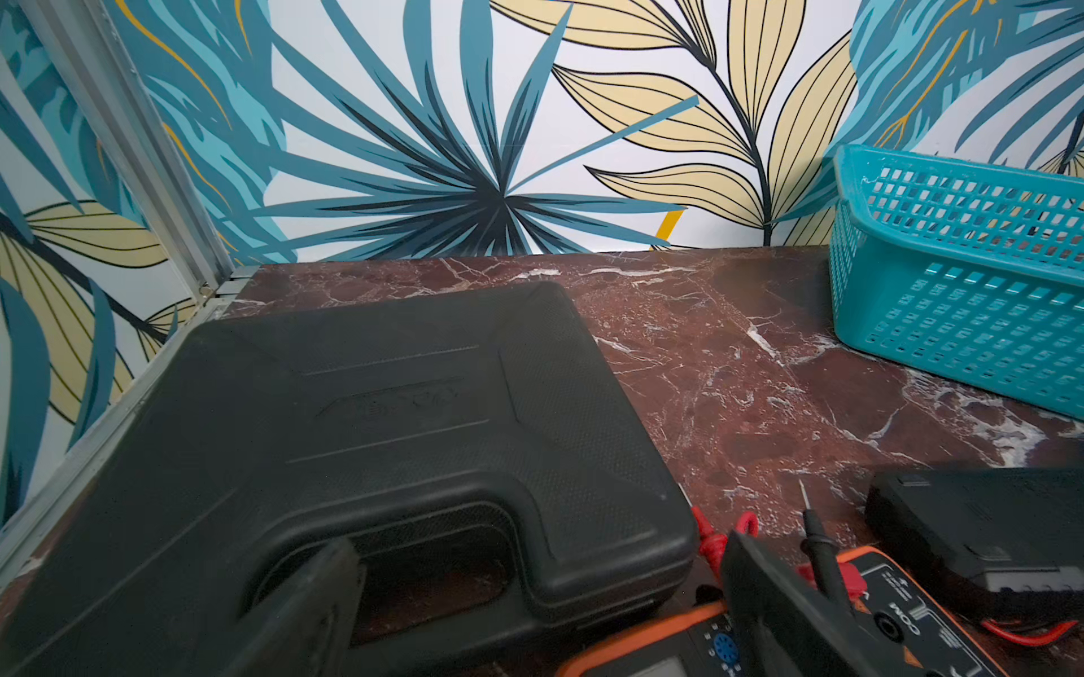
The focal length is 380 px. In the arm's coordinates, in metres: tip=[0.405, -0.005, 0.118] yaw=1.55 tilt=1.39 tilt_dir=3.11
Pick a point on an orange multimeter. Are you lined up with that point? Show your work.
Orange multimeter: at (686, 645)
Spot straight below the gripper: (531, 644)
Error right in the picture ≈ 0.056 m
Error up in the picture ≈ 0.001 m
Picture right, in the arm's axes = (cos(yaw), sin(yaw)) = (cos(1.55), sin(1.55)) = (0.021, 1.000)
Picture up, in the arm's axes = (-sin(yaw), cos(yaw)) = (-1.000, 0.021)
Move = error right * picture right + error up * picture up = 0.056 * (0.021, 1.000) + 0.001 * (-1.000, 0.021) = (0.000, 0.056) m
Goal = tip + move = (0.405, -0.005) + (0.000, 0.056) = (0.405, 0.051) m
Distance to move = sqrt(0.000^2 + 0.056^2) = 0.056 m
Lined up (within 0.02 m)? 0.056 >= 0.02, so no
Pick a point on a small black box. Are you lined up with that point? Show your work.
Small black box: at (984, 532)
Spot straight below the gripper: (531, 644)
Error right in the picture ≈ 0.211 m
Error up in the picture ≈ 0.044 m
Picture right, in the arm's axes = (cos(yaw), sin(yaw)) = (cos(1.55), sin(1.55)) = (0.021, 1.000)
Picture up, in the arm's axes = (-sin(yaw), cos(yaw)) = (-1.000, 0.021)
Move = error right * picture right + error up * picture up = 0.211 * (0.021, 1.000) + 0.044 * (-1.000, 0.021) = (-0.040, 0.212) m
Goal = tip + move = (0.405, -0.005) + (-0.040, 0.212) = (0.365, 0.207) m
Distance to move = sqrt((-0.040)^2 + 0.212^2) = 0.216 m
Lined up (within 0.02 m)? 0.216 >= 0.02, so no
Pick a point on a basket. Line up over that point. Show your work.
Basket: at (909, 313)
Spot straight below the gripper: (531, 644)
Error right in the picture ≈ 0.276 m
Error up in the picture ≈ 0.190 m
Picture right, in the arm's axes = (cos(yaw), sin(yaw)) = (cos(1.55), sin(1.55)) = (0.021, 1.000)
Picture up, in the arm's axes = (-sin(yaw), cos(yaw)) = (-1.000, 0.021)
Move = error right * picture right + error up * picture up = 0.276 * (0.021, 1.000) + 0.190 * (-1.000, 0.021) = (-0.184, 0.280) m
Goal = tip + move = (0.405, -0.005) + (-0.184, 0.280) = (0.221, 0.275) m
Distance to move = sqrt((-0.184)^2 + 0.280^2) = 0.335 m
Lined up before the move (within 0.02 m)? 0.335 >= 0.02, so no
